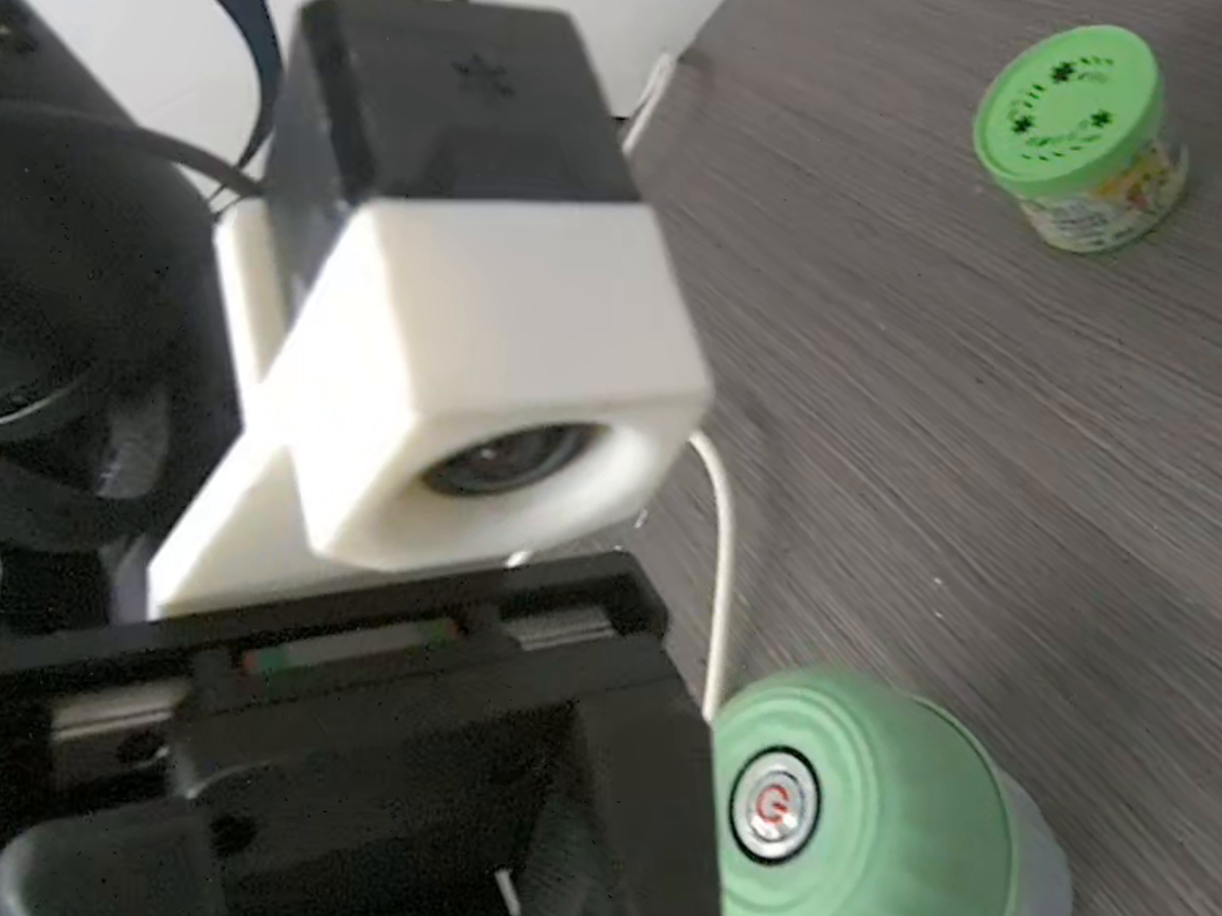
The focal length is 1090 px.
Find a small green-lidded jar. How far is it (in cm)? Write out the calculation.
Location: (1078, 151)
Edge pixels: (1044, 40), (1114, 247)
Apparent size = √((1114 - 1044)² + (247 - 40)²) = 219 px
Physical size ≈ 8.1 cm
Distance from the camera = focal length × physical size / apparent size = 1090 × 8.1 / 219 = 40.3 cm
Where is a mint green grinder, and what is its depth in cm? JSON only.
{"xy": [895, 879], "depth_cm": 26.7}
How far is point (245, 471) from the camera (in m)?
0.116
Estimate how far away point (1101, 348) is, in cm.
41.7
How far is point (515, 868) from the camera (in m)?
0.157
